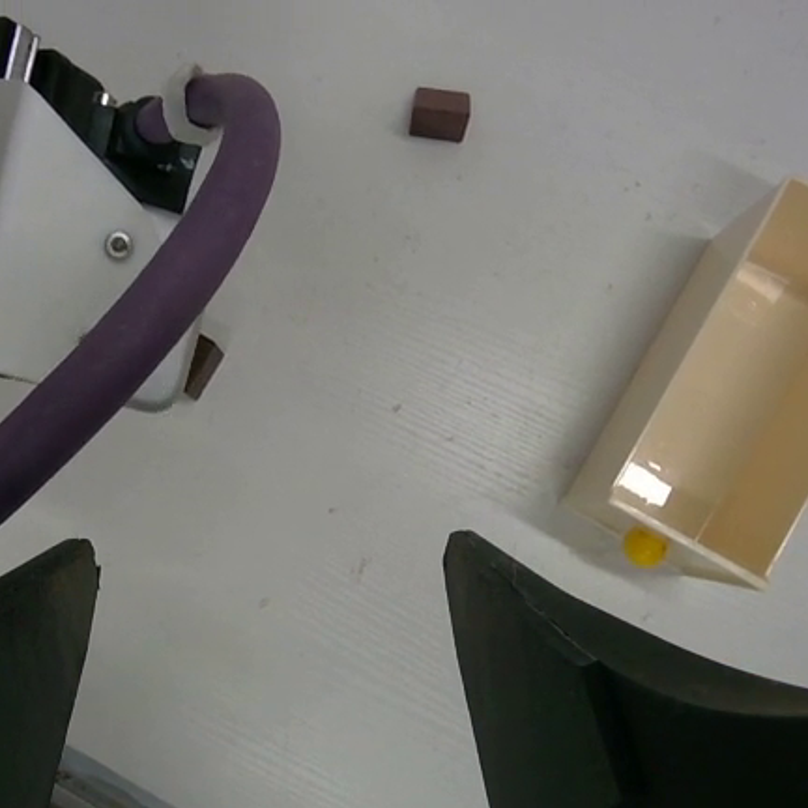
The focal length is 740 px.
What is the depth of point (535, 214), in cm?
39.4
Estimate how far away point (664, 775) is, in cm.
6.0
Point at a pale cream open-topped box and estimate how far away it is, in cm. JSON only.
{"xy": [713, 449], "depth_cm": 37.4}
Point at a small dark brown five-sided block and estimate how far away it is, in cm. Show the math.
Pixel: (438, 111)
Opposite edges: (412, 110), (467, 118)
Span in the image = √((467 - 412)² + (118 - 110)²) = 56 px
True span ≈ 2.9 cm
Depth = focal length × true span / span in the image = 740 × 2.9 / 56 = 38.3 cm
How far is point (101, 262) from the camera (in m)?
0.143
